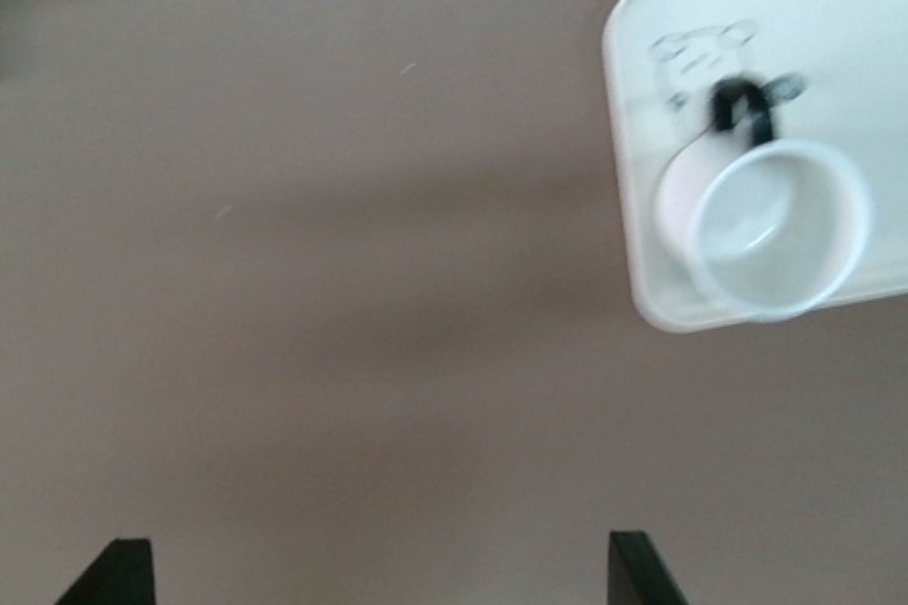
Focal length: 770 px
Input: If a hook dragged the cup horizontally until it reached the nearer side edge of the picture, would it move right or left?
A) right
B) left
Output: A
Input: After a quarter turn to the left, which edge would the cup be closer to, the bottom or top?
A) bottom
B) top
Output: B
